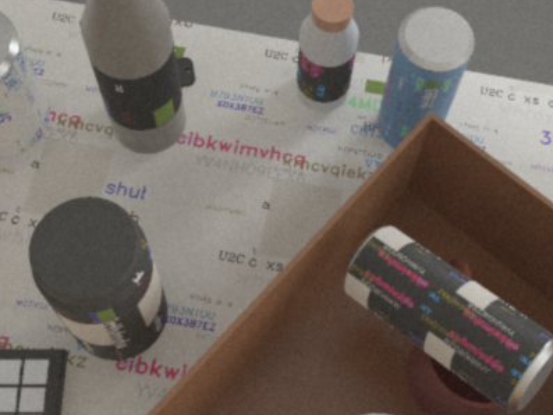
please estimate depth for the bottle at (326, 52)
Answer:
64.8 cm.
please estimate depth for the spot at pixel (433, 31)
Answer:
60.1 cm.
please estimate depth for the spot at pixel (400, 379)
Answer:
63.9 cm.
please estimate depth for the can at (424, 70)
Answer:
59.6 cm.
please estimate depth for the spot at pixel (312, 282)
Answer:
63.6 cm.
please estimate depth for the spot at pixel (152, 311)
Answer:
59.4 cm.
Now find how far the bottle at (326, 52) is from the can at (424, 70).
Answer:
8.5 cm.
